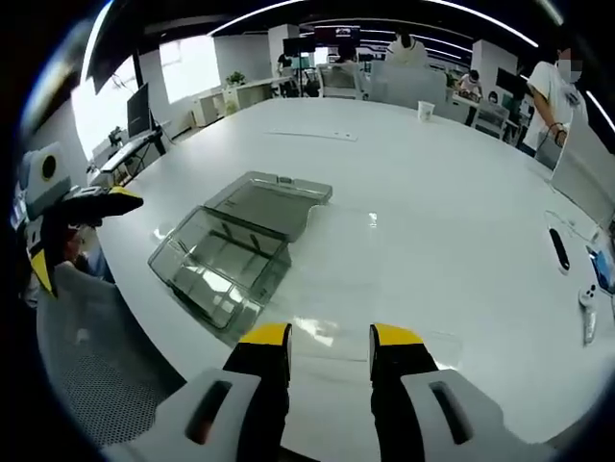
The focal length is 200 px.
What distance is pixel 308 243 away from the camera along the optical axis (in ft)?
0.86

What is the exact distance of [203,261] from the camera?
9.59 inches

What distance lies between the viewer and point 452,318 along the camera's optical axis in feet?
0.58

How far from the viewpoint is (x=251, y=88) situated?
10.033ft

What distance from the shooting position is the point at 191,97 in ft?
10.19

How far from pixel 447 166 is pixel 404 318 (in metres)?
0.39

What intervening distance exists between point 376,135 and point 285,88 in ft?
13.70

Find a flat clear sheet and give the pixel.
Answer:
(357, 279)

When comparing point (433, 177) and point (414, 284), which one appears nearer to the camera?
point (414, 284)

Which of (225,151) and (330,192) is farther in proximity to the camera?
(225,151)

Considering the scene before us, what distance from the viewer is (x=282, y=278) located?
22.4 cm

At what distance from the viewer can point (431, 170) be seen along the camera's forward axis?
15.05 inches

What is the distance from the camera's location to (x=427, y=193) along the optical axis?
1.066ft

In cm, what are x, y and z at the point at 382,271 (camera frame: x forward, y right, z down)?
(22.7, 7.0, 4.5)

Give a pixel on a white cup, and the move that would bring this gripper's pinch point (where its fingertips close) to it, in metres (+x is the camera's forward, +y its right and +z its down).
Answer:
(427, 111), offset (0.497, 0.403, -0.543)

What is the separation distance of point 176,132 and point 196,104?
2.548 feet

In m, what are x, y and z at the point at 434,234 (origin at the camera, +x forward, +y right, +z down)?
(0.261, 0.161, 0.001)

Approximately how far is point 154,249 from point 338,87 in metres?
2.24

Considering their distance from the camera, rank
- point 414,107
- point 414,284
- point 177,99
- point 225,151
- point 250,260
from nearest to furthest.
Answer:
1. point 414,284
2. point 250,260
3. point 225,151
4. point 414,107
5. point 177,99
